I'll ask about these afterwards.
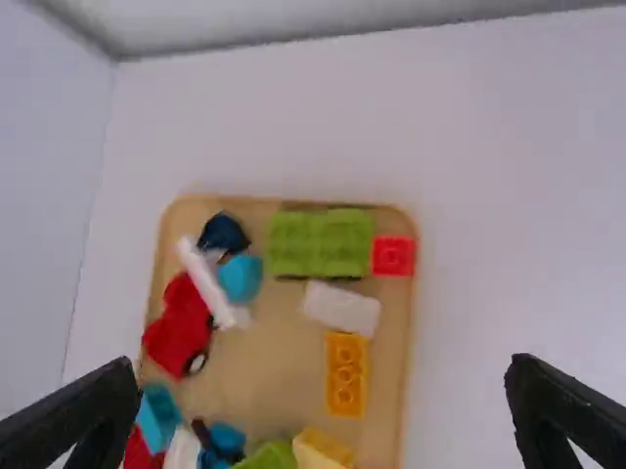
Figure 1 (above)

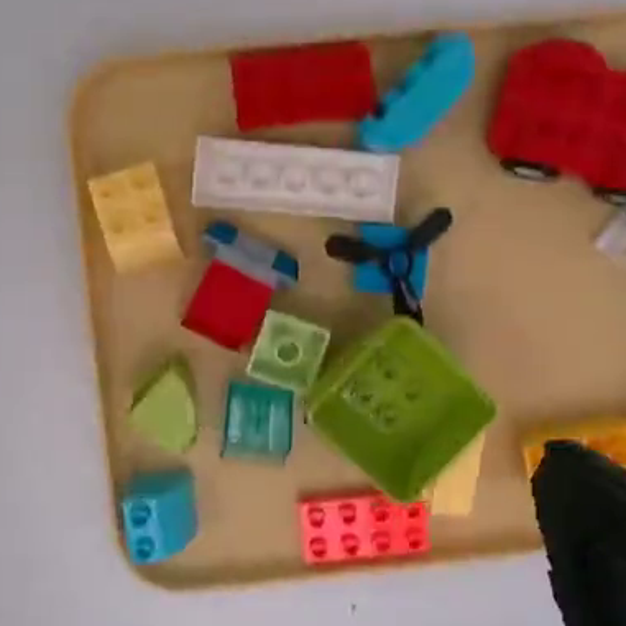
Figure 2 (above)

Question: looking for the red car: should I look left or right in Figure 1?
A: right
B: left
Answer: B

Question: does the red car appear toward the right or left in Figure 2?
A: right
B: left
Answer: A

